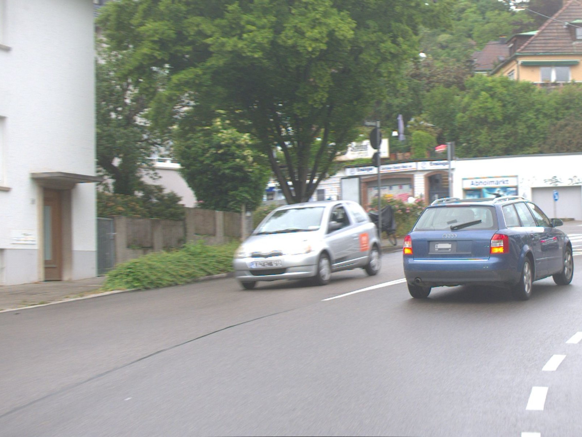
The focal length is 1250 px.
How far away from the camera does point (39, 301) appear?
22066 mm

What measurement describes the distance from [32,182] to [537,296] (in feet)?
43.7

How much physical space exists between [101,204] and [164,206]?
19.7 ft

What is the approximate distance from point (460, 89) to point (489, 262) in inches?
2030

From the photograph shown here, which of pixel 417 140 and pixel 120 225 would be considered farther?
pixel 417 140

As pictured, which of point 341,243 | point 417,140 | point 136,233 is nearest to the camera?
point 341,243

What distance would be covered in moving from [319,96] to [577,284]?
13561 millimetres

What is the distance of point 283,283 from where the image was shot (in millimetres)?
23368

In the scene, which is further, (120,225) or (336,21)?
(120,225)

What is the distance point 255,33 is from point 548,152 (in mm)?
38028

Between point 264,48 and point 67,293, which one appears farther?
point 264,48

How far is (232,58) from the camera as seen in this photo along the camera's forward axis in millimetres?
29163

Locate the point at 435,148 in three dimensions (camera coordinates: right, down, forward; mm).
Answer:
(7153, -3469, 61790)

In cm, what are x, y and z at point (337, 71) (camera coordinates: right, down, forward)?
(110, -350, 2981)

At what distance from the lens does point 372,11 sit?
1326 inches

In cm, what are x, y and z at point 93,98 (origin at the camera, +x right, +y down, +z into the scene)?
(-476, -286, 3008)

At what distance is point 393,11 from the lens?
107ft

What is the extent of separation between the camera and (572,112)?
6488 cm

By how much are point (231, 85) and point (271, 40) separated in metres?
2.01

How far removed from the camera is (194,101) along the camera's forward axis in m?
33.0

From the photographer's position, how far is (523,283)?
16.8 meters

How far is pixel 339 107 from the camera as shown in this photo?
1288 inches

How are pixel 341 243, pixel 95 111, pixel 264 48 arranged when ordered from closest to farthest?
pixel 341 243, pixel 264 48, pixel 95 111
